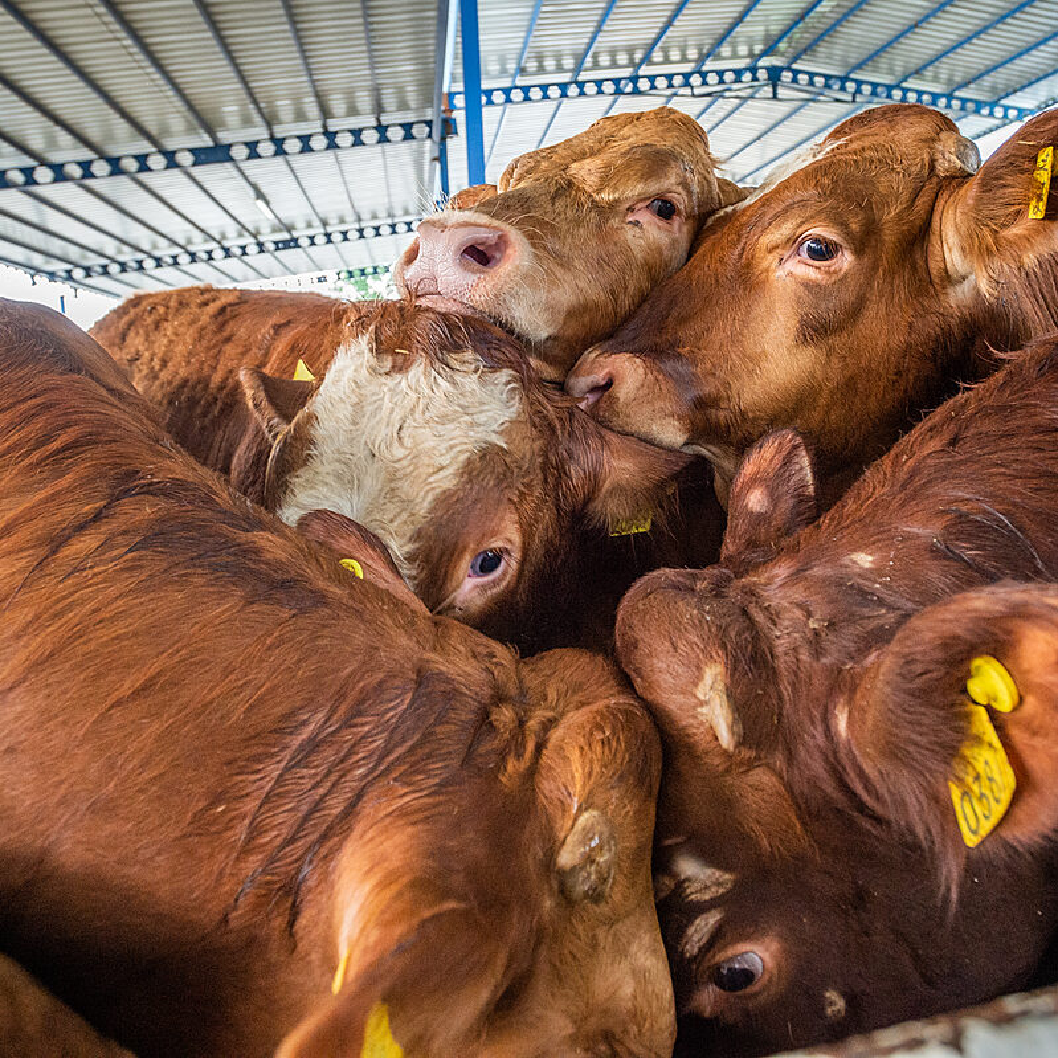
### how long is the ear tag with number 0358 near 983,754 actually, not in the image
approx. 7.0 centimeters

